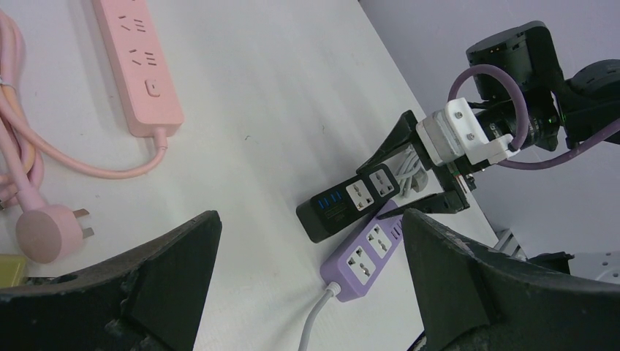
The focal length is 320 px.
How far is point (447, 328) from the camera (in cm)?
10.0
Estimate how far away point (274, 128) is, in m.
0.409
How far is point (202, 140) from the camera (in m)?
0.334
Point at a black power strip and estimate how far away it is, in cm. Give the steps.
Pixel: (360, 195)
Opposite edges: (339, 184), (357, 218)
Apparent span = sqrt((357 - 339)**2 + (218 - 184)**2) = 38 px
Real span ~ 4.7 cm
Distance from the camera = focal length * real span / apparent span = 320 * 4.7 / 38 = 39.6 cm
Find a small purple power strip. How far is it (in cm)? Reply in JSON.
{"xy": [352, 268], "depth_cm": 34.0}
